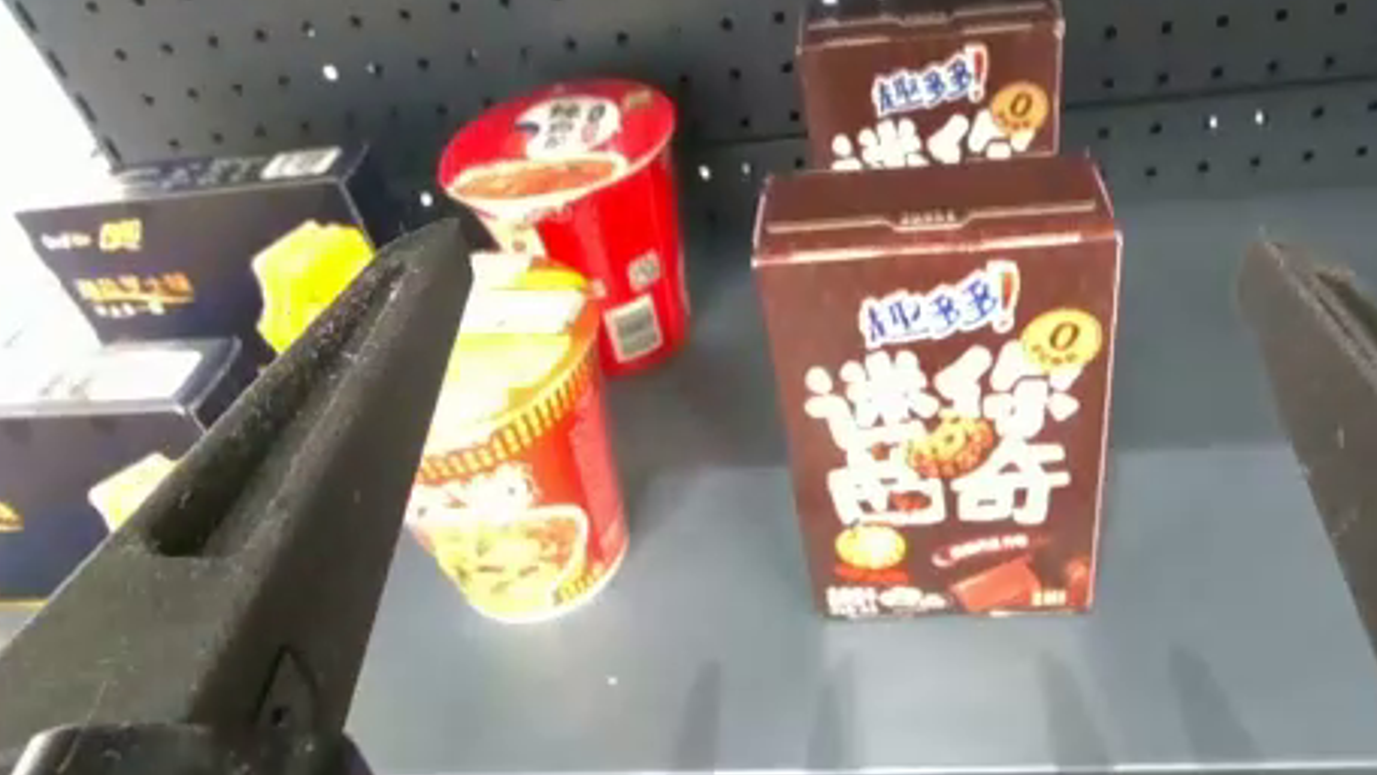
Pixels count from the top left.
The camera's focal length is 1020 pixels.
Suppose a camera move to centre the brown cookie box located at [933, 270] is too small. Which side of centre will the brown cookie box located at [933, 270] still be on, right or left?
A. left
B. right
Answer: B
Would the brown cookie box located at [933, 270] have to move leftward in the picture to reach its centre?
A. yes
B. no
Answer: A
